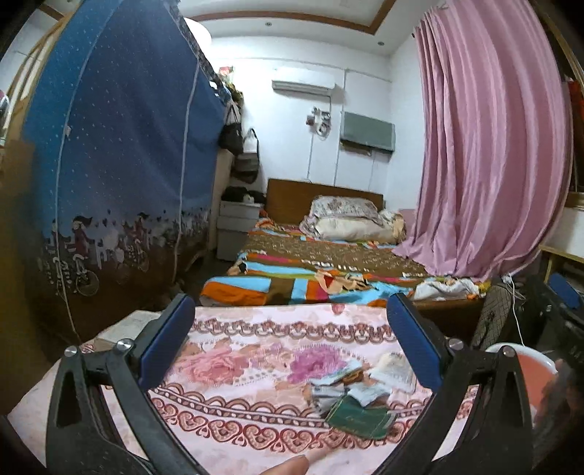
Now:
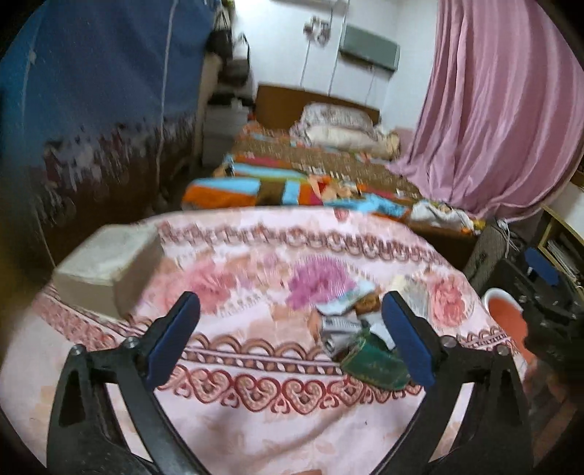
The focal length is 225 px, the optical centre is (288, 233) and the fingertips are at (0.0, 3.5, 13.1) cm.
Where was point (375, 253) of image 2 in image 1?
[366, 337]
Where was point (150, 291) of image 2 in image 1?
[179, 365]
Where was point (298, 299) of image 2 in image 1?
[297, 376]
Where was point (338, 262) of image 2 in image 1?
[332, 348]
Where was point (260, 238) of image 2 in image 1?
[268, 330]
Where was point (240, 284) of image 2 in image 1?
[251, 365]
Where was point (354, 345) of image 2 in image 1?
[335, 404]
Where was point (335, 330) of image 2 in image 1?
[322, 395]
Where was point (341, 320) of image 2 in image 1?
[328, 388]
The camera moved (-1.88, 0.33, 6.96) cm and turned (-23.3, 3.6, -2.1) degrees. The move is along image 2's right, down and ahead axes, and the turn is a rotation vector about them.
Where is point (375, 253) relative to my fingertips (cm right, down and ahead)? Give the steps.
Same point in image 1: (366, 337)
Lens distortion: too large to triangulate
Estimated depth: about 27.6 cm
Right of the camera: about 11.4 cm
Down from the camera: about 2.6 cm
Offset = (right, down, depth) - fingertips = (11.4, 2.6, 27.6) - (0.0, 3.5, 13.1) = (11.4, -0.9, 14.5) cm
Between the fingers? no
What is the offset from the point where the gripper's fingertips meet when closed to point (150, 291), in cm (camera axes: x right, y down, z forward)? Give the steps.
Same point in image 1: (179, 365)
Lens distortion: too large to triangulate
Estimated depth: about 18.4 cm
Right of the camera: about -13.4 cm
Down from the camera: about 5.7 cm
Offset = (right, down, depth) - fingertips = (-13.4, 5.7, 18.4) - (0.0, 3.5, 13.1) = (-13.4, 2.2, 5.3) cm
Between the fingers? no
